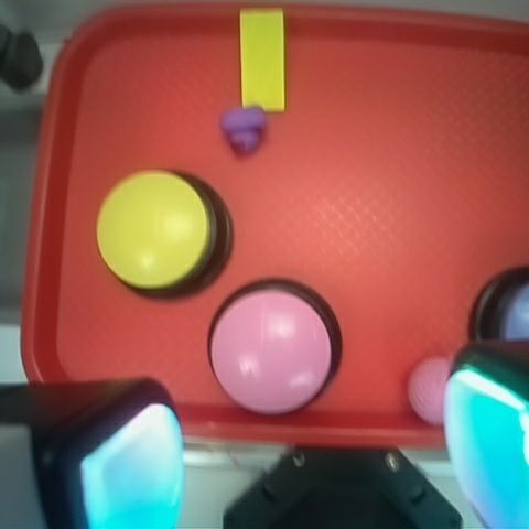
Tell me the width of the yellow button located at (154, 229) in the real world. Answer in cm. Number only.
6.8
Report the depth value at the wedge located at (262, 57). Answer in cm. Number only.
23.9
I'd like the distance from the camera to the yellow button located at (154, 229). Answer in cm. Number only.
20.9
